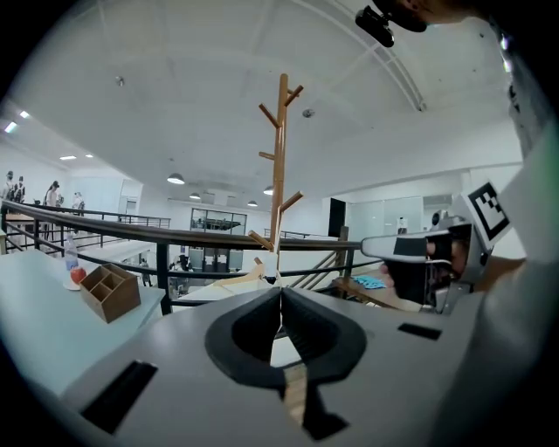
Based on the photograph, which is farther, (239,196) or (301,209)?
(239,196)

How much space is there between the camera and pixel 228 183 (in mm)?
6048

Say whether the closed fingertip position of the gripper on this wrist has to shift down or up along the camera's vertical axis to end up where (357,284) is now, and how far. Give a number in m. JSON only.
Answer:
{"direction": "down", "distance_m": 0.390}

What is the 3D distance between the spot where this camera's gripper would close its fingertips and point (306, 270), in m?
0.915

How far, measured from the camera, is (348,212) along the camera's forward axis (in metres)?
4.913

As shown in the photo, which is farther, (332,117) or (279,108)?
(332,117)

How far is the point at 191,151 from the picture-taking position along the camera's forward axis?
3476 millimetres

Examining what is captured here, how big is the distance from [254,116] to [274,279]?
11.454 ft

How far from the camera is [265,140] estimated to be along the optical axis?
11.181 feet

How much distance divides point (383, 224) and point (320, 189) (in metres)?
2.524

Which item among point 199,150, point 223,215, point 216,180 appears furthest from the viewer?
point 223,215

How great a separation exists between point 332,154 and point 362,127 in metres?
1.141

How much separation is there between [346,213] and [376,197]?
1297mm

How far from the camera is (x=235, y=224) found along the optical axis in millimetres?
6781

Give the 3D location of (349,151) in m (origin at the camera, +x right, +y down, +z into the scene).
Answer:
(1.862, -1.914, 3.002)

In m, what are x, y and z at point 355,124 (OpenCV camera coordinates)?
(1.758, -2.287, 2.363)

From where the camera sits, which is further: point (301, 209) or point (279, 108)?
point (301, 209)

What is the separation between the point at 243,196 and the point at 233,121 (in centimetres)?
405.4

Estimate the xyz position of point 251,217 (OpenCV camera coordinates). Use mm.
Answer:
(-1504, -318, 7146)

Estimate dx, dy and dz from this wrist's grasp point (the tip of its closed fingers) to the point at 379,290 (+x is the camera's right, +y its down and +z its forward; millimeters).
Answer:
(662, 395, 595)

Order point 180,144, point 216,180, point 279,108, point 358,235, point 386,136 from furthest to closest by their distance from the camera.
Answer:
point 216,180, point 358,235, point 180,144, point 386,136, point 279,108

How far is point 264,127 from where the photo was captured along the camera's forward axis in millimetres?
2888

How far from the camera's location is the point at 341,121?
2397 mm

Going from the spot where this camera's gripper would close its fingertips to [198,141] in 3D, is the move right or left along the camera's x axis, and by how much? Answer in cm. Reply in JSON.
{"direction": "left", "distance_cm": 236.3}

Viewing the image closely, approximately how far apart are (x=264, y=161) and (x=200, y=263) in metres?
6.578

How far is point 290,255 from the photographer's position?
2581 millimetres

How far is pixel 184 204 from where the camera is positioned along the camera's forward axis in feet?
18.675
